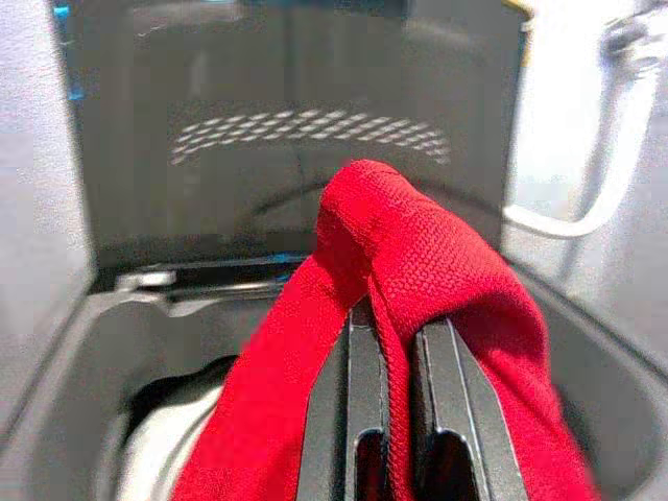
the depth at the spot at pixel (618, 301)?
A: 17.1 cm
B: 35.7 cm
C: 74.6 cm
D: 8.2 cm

C: 74.6 cm

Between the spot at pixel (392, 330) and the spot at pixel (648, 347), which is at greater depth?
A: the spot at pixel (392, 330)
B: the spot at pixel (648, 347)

B: the spot at pixel (648, 347)

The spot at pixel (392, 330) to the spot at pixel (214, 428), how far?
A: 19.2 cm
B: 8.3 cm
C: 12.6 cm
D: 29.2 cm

B: 8.3 cm

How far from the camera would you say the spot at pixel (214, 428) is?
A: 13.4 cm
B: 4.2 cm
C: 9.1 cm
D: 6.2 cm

A: 13.4 cm

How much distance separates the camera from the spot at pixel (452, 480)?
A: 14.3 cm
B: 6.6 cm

B: 6.6 cm

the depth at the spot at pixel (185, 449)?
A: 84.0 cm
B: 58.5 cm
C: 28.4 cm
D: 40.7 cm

D: 40.7 cm

